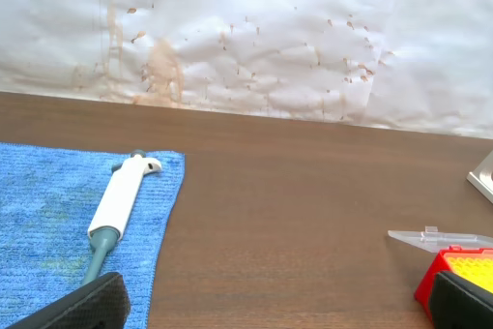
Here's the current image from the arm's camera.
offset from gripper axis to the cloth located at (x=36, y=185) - Left 28.5 cm, down 9.6 cm
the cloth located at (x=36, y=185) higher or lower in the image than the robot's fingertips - Higher
